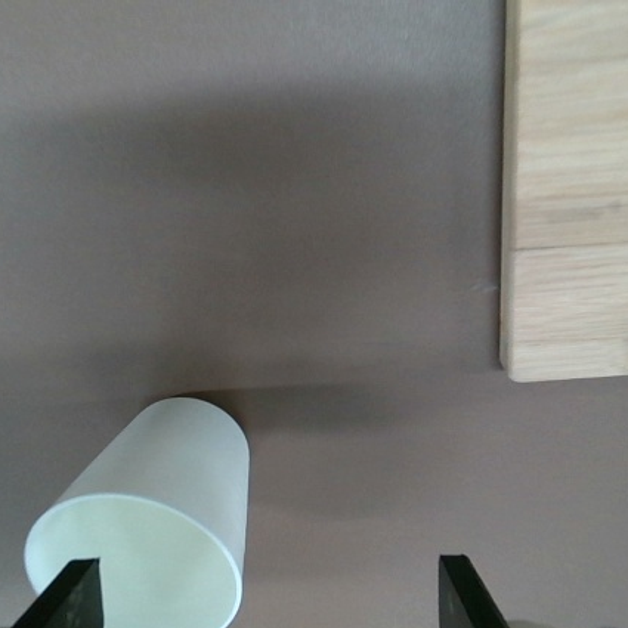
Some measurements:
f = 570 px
Operator: How far ahead of the fingertips is the wooden cutting board at (615,82), measured along the gripper's pointing direction?
Robot: 3cm
Operator: What horizontal-and-vertical displacement aligns the gripper with the wooden cutting board at (615,82)?
Robot: right by 11cm and up by 14cm
Operator: Left or right of the claw is the white cup at (175,449)?
Robot: left
Operator: Using the camera on my hand, how far up or down is the white cup at (175,449) from where I point?
Robot: up by 2cm
Operator: How far in front of the tool tip does the white cup at (175,449) sit along the gripper's pointing direction, ignoring sideways offset?
Robot: 5cm
